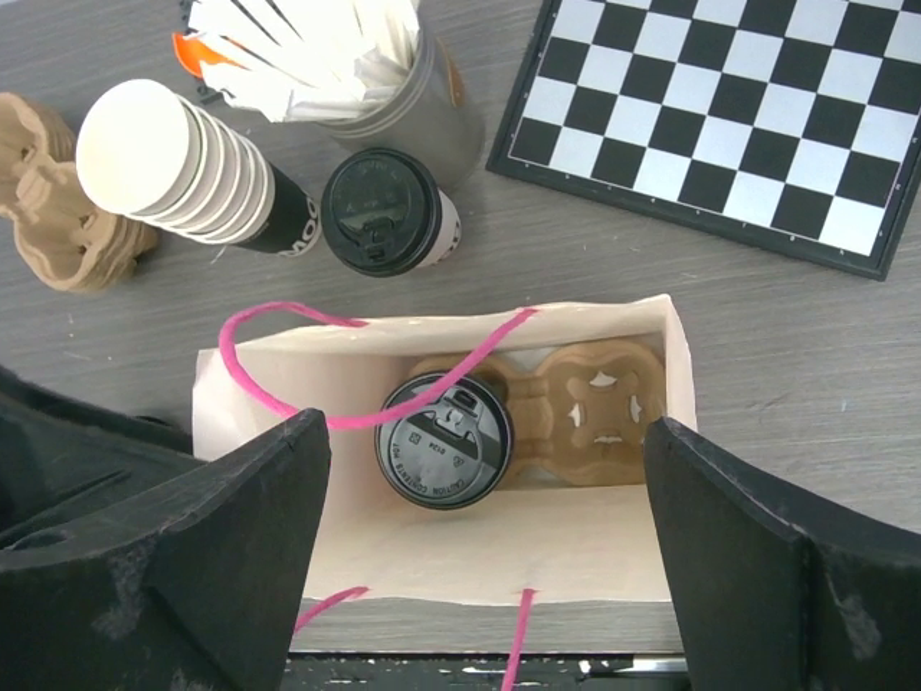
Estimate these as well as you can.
Q1. In this picture, the checkerboard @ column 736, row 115 is left of the gripper or right?
A1. right

Q2. How far is it, along the gripper's heading, from the fingertips to the checkerboard?
A2. about 14.3 in

